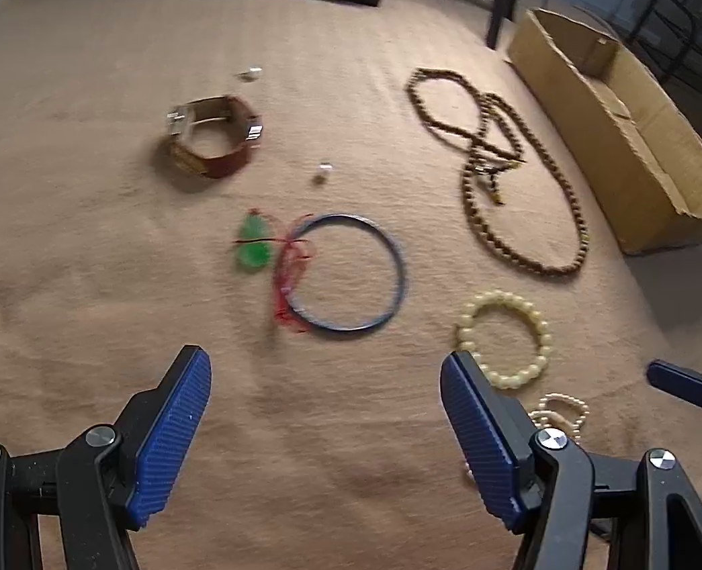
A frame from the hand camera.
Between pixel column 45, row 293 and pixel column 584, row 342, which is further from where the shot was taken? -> Pixel column 584, row 342, by depth.
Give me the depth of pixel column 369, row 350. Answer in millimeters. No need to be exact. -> Roughly 206 mm from the viewpoint.
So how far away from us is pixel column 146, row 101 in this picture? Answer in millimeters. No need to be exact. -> 245 mm.
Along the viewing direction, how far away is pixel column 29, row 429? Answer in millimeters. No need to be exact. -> Somewhere near 148 mm.
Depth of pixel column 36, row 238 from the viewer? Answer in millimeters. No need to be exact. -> The camera is 187 mm from pixel column 36, row 238.
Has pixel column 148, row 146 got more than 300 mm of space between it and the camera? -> no
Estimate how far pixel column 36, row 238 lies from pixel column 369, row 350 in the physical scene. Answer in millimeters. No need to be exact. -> Looks like 198 mm.
